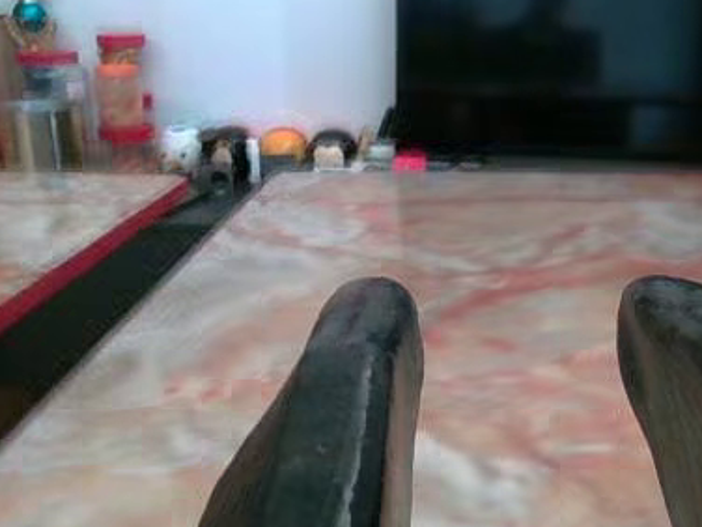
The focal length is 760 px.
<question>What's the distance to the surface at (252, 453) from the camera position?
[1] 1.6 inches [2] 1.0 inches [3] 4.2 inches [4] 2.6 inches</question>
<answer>4</answer>
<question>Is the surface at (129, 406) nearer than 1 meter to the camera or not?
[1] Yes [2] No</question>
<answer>1</answer>
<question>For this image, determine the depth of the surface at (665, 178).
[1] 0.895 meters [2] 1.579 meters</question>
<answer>1</answer>
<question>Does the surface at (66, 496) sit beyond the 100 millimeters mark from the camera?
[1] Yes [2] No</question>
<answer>1</answer>
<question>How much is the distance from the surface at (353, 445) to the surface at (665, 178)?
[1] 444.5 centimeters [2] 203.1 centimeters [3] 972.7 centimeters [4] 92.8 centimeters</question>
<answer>4</answer>
